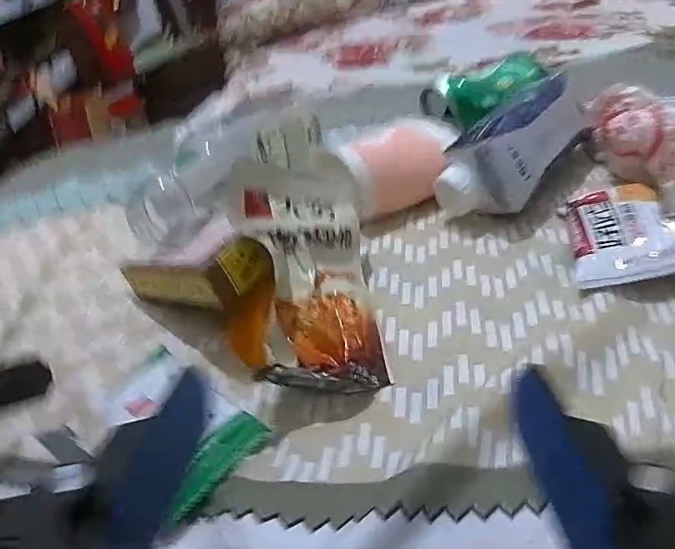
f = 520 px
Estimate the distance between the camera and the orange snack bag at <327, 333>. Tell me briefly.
It's 226 millimeters away.
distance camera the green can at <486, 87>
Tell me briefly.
It's 373 millimeters away.
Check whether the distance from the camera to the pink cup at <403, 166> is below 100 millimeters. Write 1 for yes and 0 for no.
0
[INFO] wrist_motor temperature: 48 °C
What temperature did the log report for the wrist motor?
The log reported a wrist motor temperature of 48 °C.
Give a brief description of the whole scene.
Assorted packages and containers lie scattered on a beige cloth with a white zigzag pattern. Dark blue gripper fingers reach in from the bottom, and a floral fabric and some clutter are visible in the background.
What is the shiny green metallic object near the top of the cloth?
A drink can
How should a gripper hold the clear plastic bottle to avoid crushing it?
Gently, with light pressure
